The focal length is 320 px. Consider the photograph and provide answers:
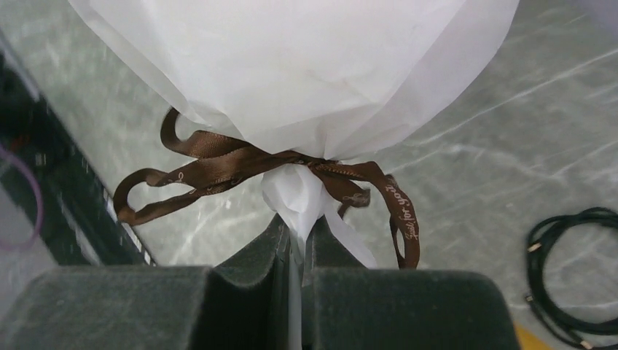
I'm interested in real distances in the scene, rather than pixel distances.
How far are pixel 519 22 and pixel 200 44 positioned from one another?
53.3 centimetres

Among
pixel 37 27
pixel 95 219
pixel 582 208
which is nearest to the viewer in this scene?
pixel 582 208

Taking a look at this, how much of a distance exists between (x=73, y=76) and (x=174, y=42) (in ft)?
1.91

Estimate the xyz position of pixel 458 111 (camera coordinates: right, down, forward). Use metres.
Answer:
(0.203, -0.087, 0.447)

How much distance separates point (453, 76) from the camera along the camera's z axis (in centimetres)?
8.7

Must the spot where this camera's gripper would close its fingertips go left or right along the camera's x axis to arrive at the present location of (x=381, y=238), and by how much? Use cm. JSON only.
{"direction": "right", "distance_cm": 9.7}

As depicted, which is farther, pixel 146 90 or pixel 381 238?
pixel 146 90

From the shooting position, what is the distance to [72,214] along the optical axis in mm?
480

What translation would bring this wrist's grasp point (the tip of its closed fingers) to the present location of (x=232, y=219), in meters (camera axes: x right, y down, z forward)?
(-0.114, 0.048, 0.308)

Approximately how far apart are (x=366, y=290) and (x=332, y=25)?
0.201 ft

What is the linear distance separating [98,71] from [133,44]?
0.54 metres

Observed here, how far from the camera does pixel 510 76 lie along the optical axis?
446mm

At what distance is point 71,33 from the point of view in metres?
0.53

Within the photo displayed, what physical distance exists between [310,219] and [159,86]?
0.06 m

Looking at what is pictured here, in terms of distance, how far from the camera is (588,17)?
44.7cm

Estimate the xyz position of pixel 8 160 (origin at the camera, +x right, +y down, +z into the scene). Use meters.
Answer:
(-0.489, -0.020, 0.499)

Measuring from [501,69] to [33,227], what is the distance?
28.98 inches

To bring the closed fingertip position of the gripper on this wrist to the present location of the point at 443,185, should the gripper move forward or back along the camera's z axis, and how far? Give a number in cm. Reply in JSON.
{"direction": "forward", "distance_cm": 28.6}

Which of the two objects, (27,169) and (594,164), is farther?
(27,169)

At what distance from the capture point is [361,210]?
44.1 centimetres

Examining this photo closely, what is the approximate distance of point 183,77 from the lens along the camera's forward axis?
8.3 cm

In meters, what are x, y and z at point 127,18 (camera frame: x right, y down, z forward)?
(-0.047, -0.039, 0.079)

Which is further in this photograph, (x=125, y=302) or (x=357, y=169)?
(x=357, y=169)

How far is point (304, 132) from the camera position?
0.293 ft

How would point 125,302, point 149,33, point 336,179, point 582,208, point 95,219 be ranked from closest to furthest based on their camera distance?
point 125,302 < point 149,33 < point 336,179 < point 582,208 < point 95,219

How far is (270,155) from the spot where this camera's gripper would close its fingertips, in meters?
0.05

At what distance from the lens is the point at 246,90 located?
0.08 metres
